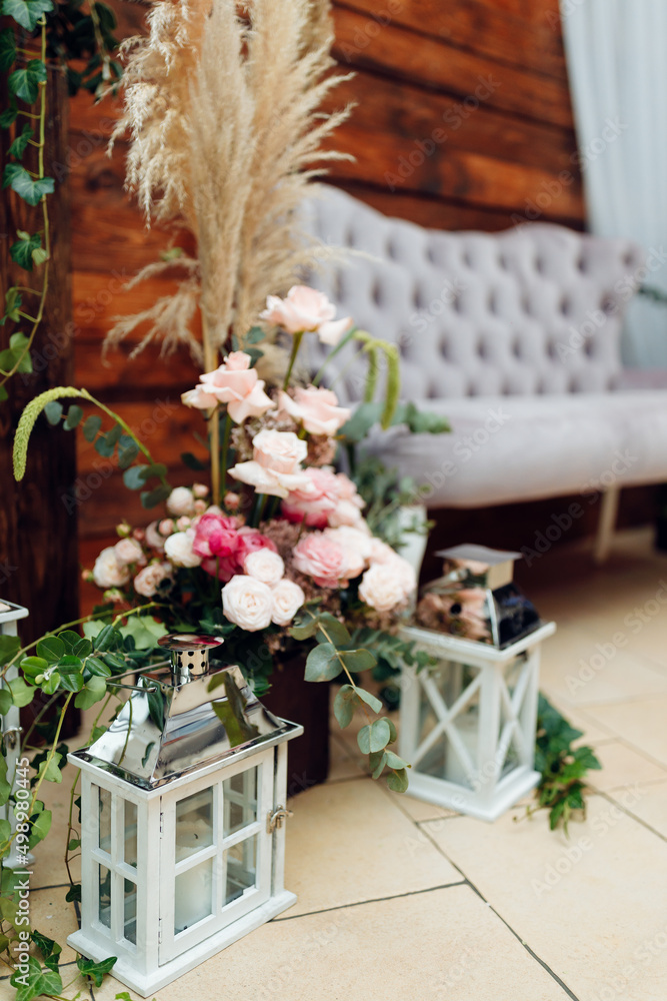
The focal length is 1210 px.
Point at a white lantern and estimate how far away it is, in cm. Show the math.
Location: (182, 821)
Edges: (146, 995), (215, 641)
Size in pixels = sqrt((215 - 146)**2 + (995 - 641)**2) = 361 px
Physical size ~ 33.5 cm
Depth = focal length * physical size / size in pixels = 1210 * 33.5 / 361 = 112.3 cm
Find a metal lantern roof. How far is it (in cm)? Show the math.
Location: (185, 719)
Edges: (73, 757), (253, 695)
Size in pixels = sqrt((253 - 73)**2 + (757 - 695)**2) = 190 px
Physical size ~ 17.4 cm
Depth = focal length * physical size / size in pixels = 1210 * 17.4 / 190 = 110.8 cm
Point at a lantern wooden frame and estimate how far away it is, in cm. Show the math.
Location: (490, 721)
Edges: (468, 813), (476, 643)
Size in pixels = sqrt((476 - 468)**2 + (813 - 643)**2) = 170 px
Physical size ~ 19.9 cm
Depth = focal length * physical size / size in pixels = 1210 * 19.9 / 170 = 141.6 cm
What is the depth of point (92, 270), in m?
1.738
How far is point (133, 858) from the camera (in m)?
1.114
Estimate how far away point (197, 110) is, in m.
1.225
